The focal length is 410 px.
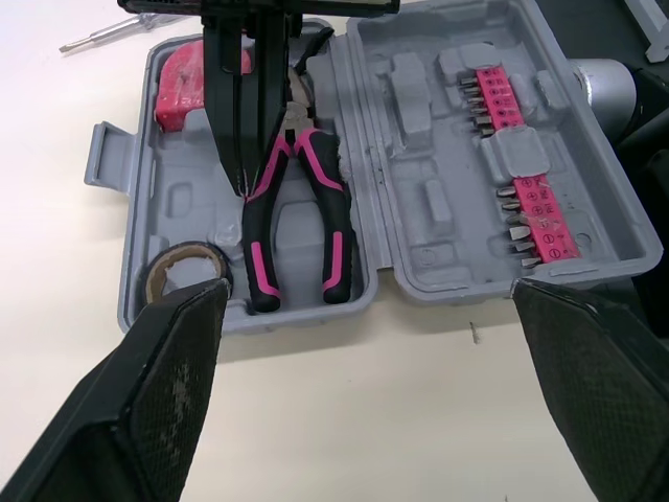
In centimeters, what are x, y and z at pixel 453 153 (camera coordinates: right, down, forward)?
(6.3, -5.5, 22.2)

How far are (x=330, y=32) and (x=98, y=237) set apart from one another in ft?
0.602

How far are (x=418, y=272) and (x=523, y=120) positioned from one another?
10.5 cm

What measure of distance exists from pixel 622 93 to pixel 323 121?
8.06 inches

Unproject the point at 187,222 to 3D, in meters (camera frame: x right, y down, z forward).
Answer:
(-0.079, -0.018, 0.217)

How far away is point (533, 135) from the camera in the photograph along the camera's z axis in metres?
0.212

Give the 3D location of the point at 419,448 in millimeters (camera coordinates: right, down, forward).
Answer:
(34, 79, 168)

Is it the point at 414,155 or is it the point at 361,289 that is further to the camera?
the point at 414,155

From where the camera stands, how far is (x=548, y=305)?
3.36 inches

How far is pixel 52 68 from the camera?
11.61 inches

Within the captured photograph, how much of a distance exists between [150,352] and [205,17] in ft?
0.518

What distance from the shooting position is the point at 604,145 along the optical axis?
205mm

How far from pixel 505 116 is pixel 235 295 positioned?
0.556 ft

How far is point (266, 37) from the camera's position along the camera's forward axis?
175mm

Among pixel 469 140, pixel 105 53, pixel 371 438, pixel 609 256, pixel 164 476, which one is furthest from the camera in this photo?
pixel 105 53

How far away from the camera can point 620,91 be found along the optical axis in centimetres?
27.0

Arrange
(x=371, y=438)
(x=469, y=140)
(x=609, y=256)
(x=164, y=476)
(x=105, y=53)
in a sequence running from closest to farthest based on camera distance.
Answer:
(x=164, y=476) → (x=371, y=438) → (x=609, y=256) → (x=469, y=140) → (x=105, y=53)

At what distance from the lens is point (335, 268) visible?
0.185 metres

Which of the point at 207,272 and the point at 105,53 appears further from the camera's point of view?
the point at 105,53

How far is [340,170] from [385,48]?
0.328 feet

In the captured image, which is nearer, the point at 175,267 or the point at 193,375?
the point at 193,375

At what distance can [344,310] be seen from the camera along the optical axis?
0.591ft

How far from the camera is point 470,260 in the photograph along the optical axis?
19.6cm
